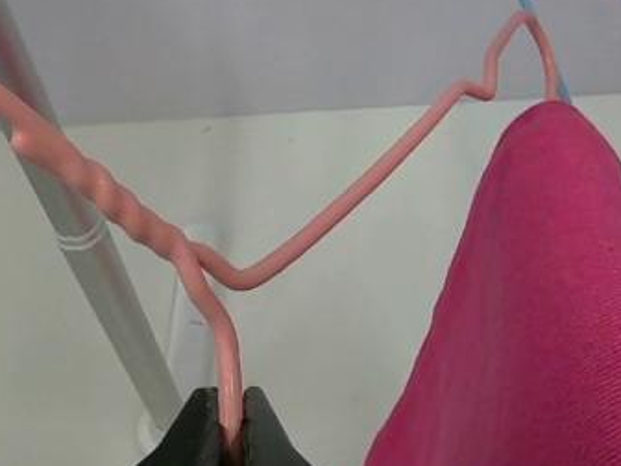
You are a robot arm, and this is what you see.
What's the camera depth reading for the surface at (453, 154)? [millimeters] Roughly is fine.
Measured from the camera, the surface at (453, 154) is 657 millimeters away.
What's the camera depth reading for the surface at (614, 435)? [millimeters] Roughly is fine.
Measured from the camera, the surface at (614, 435) is 142 millimeters away.
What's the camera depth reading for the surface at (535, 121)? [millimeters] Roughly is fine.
Measured from the camera, the surface at (535, 121) is 260 millimeters away.
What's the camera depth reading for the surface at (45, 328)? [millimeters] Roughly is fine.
Measured from the camera, the surface at (45, 328) is 583 millimeters away.
